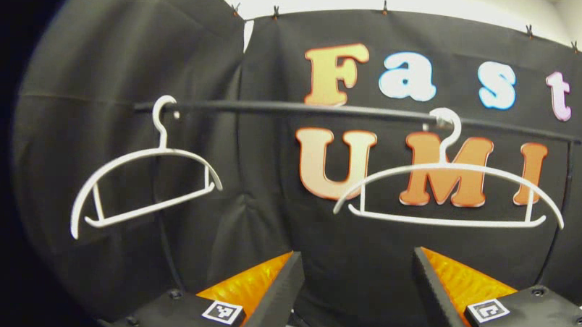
Q: How far into the scene is the spot at (448, 239), counting from the camera? Answer in centimetres. No need to be exact. Leave out the unit.
A: 74
Q: Can you measure the spot at (458, 84) to the spot at (356, 250)? Answer in centimetres. No need to be exact. Leave out the unit.
A: 93
Q: I'd like to know which is nearer the camera: the spot at (458, 84) or the spot at (391, 297).
A: spot at (458, 84)
Q: How far back from the lens is the spot at (356, 250)? Answer in centimetres. No need to be exact. Leave out the unit.
A: 94
Q: Between the spot at (509, 278) and the spot at (292, 9), how much farther out is the latter? Answer in centimetres. No need to be exact. Leave out the unit.
A: 47
Q: Depth reading at the spot at (397, 297)? Answer in centimetres. No need to be exact. Leave out the unit.
A: 87
Q: What is the Euclidean distance between the spot at (448, 239) and the spot at (509, 278)? Answer in centimetres. No need to be exact. Leave out the unit.
A: 42
